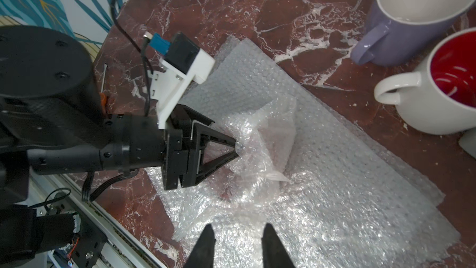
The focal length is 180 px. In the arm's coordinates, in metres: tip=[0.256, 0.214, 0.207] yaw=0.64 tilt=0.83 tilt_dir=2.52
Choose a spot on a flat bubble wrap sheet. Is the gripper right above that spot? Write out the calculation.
Flat bubble wrap sheet: pixel (345, 194)
Going straight down, the gripper lands at: (277, 208)
Offset right in the image ≈ 0.093 m
Offset up in the image ≈ 0.019 m
Image right, in the arm's axes = (cos(yaw), sin(yaw)) = (cos(0.64), sin(0.64)) = (0.802, 0.597)
Image up, in the arm's axes = (-sin(yaw), cos(yaw)) = (-0.597, 0.802)
Move = offset right × image right + offset up × image up = 0.093 × (0.802, 0.597) + 0.019 × (-0.597, 0.802) = (0.063, 0.071) m
Goal = tip + move = (0.256, 0.214) + (0.063, 0.071) = (0.319, 0.285) m
Distance to move = √(0.063² + 0.071²) = 0.095 m
Lined up (within 0.02 m)? 0.095 ≥ 0.02, so no
